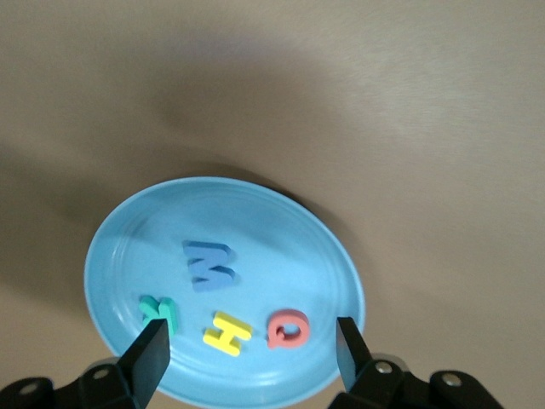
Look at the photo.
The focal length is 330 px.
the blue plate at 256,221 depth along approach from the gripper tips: 6.3 cm.
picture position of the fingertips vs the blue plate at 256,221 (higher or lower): Lower.
